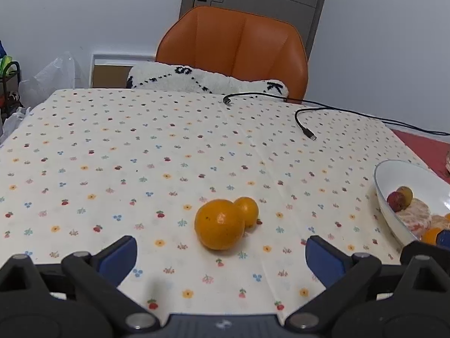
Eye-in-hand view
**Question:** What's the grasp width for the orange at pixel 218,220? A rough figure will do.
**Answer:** 4 centimetres

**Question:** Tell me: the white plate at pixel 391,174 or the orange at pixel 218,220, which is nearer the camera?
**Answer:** The orange is nearer.

